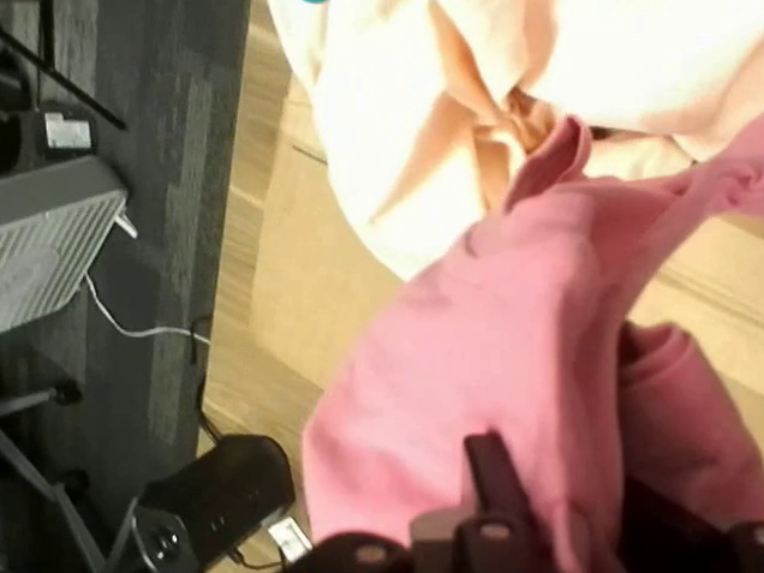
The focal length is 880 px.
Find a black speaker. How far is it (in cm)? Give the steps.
Pixel: (207, 506)
Edge pixels: (141, 552), (285, 456)
Size in the image = √((285 − 141)² + (552 − 456)²) = 173 px
Actual size ≈ 19.7 cm
Depth = focal length × actual size / size in the image = 880 × 19.7 / 173 = 100.2 cm
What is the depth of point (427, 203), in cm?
40.9
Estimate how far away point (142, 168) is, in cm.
207.5
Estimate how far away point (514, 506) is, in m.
0.14
